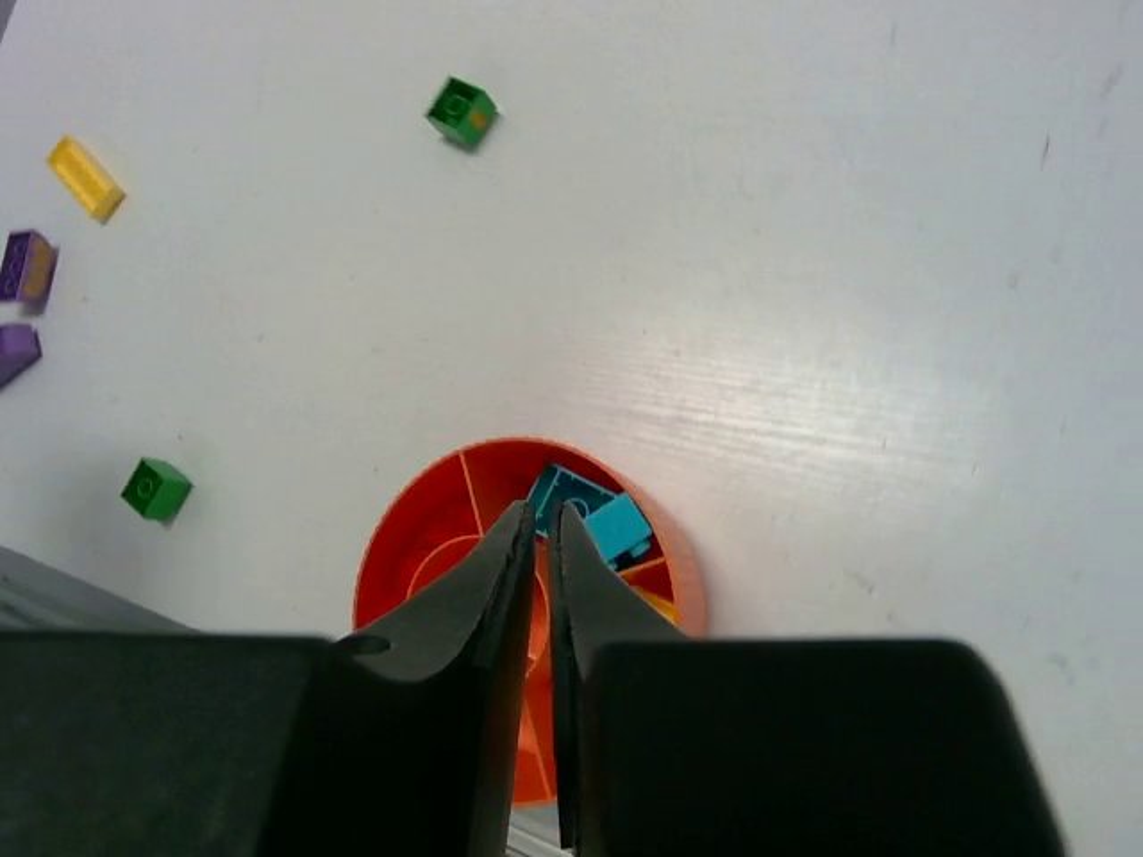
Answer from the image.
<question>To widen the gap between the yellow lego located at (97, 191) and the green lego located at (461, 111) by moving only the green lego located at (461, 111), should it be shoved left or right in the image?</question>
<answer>right</answer>
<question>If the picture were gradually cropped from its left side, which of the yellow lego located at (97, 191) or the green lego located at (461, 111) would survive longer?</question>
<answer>the green lego</answer>
